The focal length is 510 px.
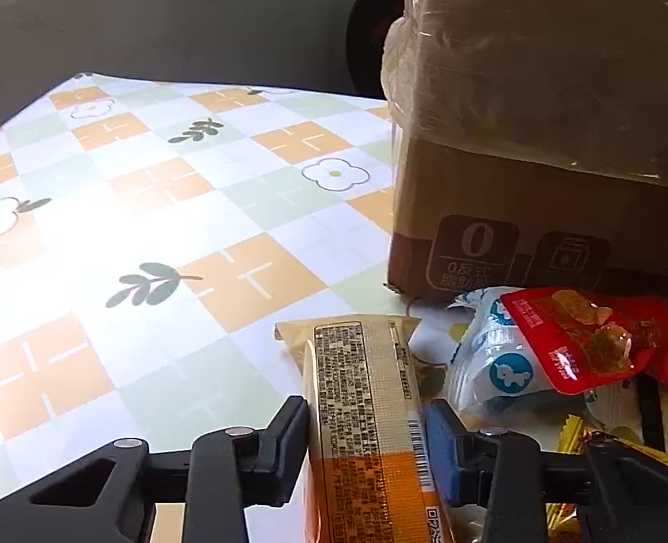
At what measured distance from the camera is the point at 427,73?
0.17 metres

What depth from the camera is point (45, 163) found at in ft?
1.09

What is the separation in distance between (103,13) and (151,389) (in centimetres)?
98.7

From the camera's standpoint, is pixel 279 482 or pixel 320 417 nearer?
pixel 279 482

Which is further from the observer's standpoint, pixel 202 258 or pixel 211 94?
pixel 211 94

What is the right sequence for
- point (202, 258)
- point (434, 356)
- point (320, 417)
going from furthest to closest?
point (202, 258) > point (434, 356) > point (320, 417)

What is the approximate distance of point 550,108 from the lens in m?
0.16

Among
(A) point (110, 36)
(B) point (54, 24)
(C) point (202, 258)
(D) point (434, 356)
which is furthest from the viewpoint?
(A) point (110, 36)

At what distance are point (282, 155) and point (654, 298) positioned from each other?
0.814 feet

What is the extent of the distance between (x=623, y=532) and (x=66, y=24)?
1.11 m

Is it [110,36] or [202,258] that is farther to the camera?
[110,36]

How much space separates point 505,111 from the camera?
16.8 cm

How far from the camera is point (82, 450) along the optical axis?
0.17m

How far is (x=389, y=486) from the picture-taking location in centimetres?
12.4

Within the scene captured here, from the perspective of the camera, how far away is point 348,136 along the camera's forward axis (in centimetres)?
36.7

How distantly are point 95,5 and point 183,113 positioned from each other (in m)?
0.72

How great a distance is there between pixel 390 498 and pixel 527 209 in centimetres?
12.9

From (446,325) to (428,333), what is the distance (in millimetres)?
11

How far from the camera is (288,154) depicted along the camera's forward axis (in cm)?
34.1

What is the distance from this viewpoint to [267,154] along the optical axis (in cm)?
33.9

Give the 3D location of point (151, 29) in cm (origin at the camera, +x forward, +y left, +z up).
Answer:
(97.8, 41.1, 53.3)

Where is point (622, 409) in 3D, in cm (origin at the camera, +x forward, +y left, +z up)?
(16.9, -11.2, -5.3)

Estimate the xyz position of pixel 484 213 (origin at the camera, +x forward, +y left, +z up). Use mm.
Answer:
(199, -61, 24)
